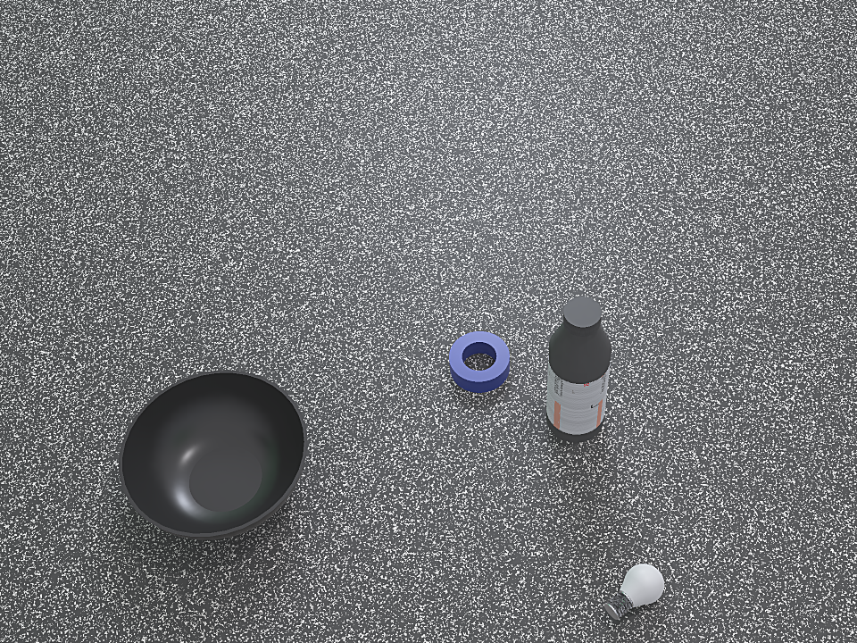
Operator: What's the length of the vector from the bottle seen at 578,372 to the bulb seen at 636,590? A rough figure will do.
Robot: about 18 centimetres
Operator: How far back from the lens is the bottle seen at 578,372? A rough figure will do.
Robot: about 98 centimetres
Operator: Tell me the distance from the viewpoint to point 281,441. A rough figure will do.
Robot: about 107 centimetres
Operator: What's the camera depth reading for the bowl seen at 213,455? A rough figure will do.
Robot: about 108 centimetres
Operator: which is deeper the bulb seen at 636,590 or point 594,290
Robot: point 594,290
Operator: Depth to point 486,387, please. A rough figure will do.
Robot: about 110 centimetres
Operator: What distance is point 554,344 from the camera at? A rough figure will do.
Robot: about 98 centimetres
